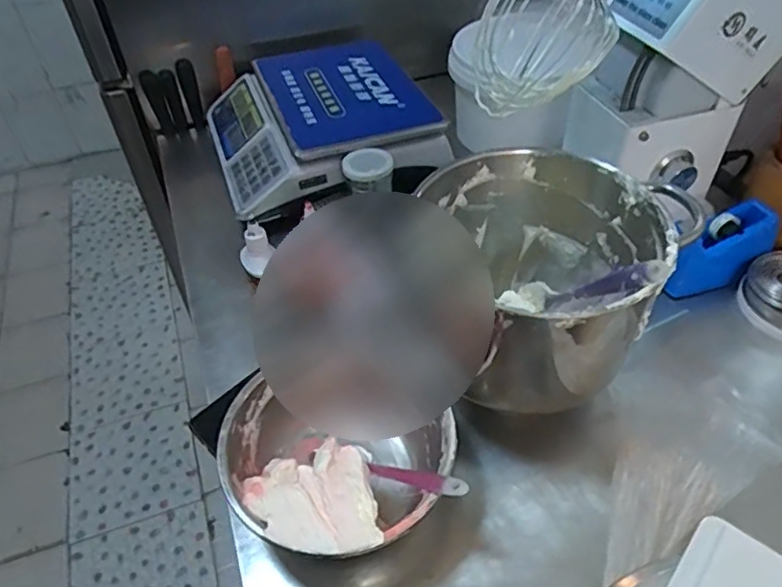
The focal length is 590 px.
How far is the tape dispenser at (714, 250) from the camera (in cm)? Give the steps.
Opposite edges: (670, 296), (771, 209)
True size ≈ 16.7 cm
Size in the image = √((771 − 670)² + (296 − 209)²) = 133 px
Distance = focal length × true size ÷ size in the image = 590 × 16.7 ÷ 133 = 74.1 cm
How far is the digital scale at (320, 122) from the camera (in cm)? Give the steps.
Opposite edges: (225, 180), (442, 114)
True size ≈ 36.7 cm
Size in the image = √((442 − 225)² + (180 − 114)²) = 227 px
Distance = focal length × true size ÷ size in the image = 590 × 36.7 ÷ 227 = 95.4 cm
